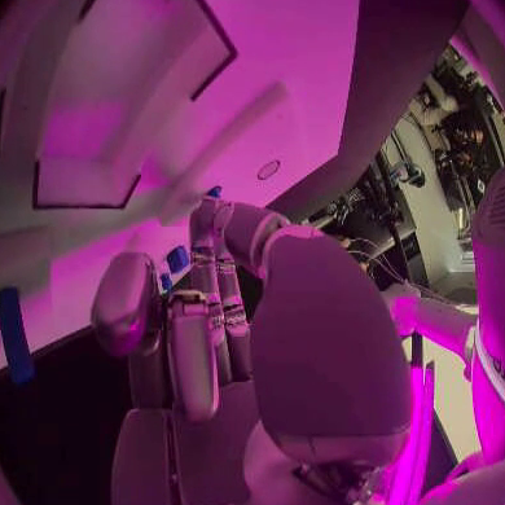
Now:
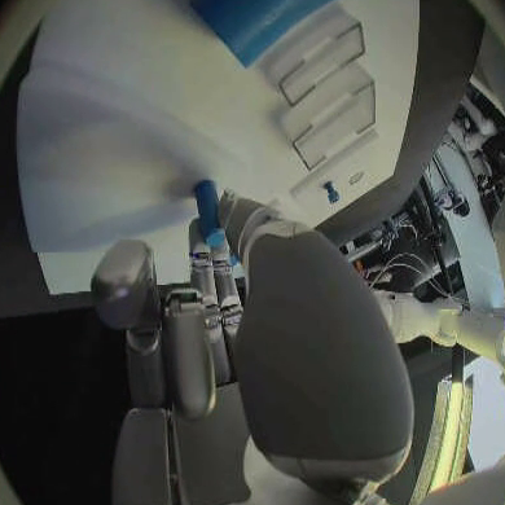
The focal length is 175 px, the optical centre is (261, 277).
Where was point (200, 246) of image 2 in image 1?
moved
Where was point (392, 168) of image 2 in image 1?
[336, 149]
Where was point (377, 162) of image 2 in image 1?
[307, 138]
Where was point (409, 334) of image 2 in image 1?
hidden
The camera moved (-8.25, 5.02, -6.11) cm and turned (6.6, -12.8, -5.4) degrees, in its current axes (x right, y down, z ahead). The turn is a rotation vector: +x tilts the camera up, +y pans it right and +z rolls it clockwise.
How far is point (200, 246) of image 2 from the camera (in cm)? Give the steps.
Match in image 1: it moved, so can't triangulate
Estimated depth ≈ 10.7 cm
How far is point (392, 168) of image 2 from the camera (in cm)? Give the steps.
Match in image 1: (336, 149)
Lens distortion: too large to triangulate
Estimated depth ≈ 23.1 cm
